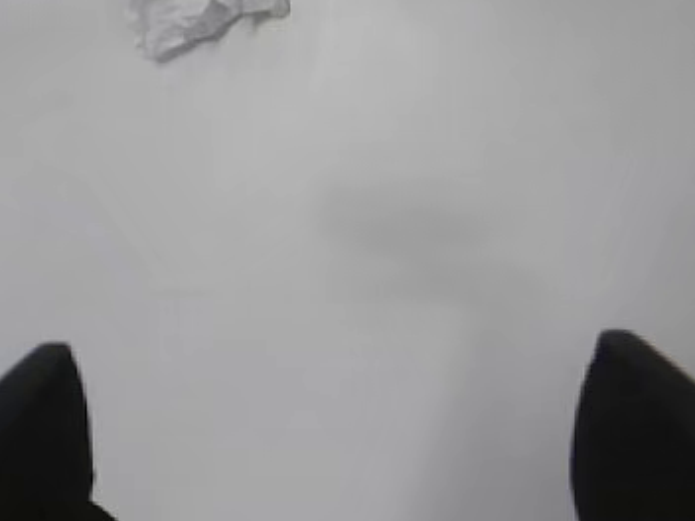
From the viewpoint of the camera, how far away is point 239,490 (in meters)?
0.287

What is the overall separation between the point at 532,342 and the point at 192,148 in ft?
0.365

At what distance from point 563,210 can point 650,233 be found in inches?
0.92

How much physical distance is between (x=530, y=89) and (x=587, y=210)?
0.119 feet

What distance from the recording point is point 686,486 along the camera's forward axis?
92 millimetres

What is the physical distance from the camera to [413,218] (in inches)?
10.66

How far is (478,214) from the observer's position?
0.878ft

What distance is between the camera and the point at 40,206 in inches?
11.42

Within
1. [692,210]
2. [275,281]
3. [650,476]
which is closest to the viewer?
[650,476]

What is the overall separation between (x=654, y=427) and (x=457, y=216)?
173 mm

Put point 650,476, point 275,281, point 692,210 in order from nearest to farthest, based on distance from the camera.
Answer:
point 650,476, point 692,210, point 275,281

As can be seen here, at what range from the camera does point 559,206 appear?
26.4 centimetres

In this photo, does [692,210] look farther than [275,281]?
No

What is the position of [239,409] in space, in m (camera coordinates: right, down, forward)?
(-0.031, 0.043, 0.285)

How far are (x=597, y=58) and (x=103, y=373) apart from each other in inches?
6.63

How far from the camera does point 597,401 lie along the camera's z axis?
11.3 cm

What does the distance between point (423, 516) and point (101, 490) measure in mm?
97

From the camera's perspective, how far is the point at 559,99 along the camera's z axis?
0.261 metres

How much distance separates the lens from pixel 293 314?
0.917 feet

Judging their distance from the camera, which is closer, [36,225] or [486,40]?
[486,40]

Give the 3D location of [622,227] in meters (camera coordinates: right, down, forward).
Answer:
(0.074, -0.009, 0.261)

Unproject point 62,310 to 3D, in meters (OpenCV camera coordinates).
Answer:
(-0.086, 0.015, 0.292)

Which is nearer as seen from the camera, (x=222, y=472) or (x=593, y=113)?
(x=593, y=113)
